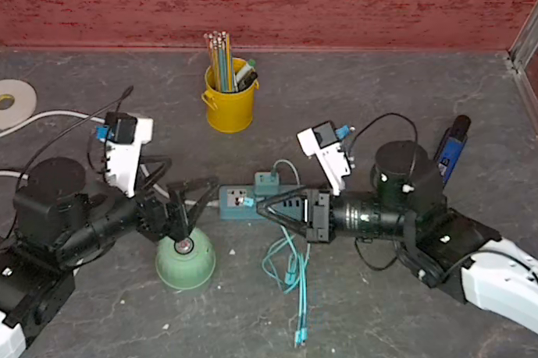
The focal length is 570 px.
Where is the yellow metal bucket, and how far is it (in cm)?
(230, 112), 106.1 cm
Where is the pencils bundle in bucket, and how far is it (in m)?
(222, 82), 1.042 m
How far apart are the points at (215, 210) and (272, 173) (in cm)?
12.7
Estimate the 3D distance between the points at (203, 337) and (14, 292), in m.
0.395
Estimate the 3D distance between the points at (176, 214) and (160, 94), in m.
0.557
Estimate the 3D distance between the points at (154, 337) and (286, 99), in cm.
52.3
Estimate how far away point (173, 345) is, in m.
0.849
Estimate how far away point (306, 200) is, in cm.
70.2
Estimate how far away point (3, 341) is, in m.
0.505
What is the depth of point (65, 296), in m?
0.577
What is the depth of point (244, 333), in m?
0.860
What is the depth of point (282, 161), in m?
0.889
